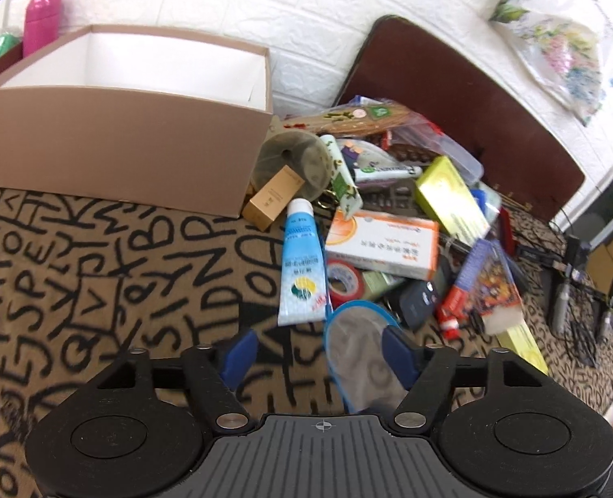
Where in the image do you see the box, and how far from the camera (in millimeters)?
(147, 118), 197 millimeters

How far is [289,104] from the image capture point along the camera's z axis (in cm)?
47.5

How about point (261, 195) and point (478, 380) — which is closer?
point (478, 380)

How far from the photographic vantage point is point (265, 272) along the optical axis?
0.27m

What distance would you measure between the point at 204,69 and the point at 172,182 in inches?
10.20

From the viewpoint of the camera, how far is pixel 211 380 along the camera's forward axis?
7.8cm

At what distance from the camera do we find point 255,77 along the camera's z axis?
0.40m

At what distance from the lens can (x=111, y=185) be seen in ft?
0.78

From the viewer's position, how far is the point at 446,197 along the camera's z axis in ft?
1.07

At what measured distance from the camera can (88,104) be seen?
0.17 m

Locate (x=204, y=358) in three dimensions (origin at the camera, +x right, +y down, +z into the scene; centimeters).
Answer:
(-3.4, 3.6, 9.2)

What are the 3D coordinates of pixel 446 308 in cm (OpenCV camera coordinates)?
(15.1, 6.4, 30.0)

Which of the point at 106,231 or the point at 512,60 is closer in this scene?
the point at 106,231

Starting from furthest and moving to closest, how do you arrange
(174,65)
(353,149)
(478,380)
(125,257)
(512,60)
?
(512,60)
(174,65)
(353,149)
(125,257)
(478,380)

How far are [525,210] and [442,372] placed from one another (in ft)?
2.98

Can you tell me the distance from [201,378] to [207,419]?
20 mm

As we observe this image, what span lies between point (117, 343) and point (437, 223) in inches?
12.60

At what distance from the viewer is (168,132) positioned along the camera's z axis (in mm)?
211
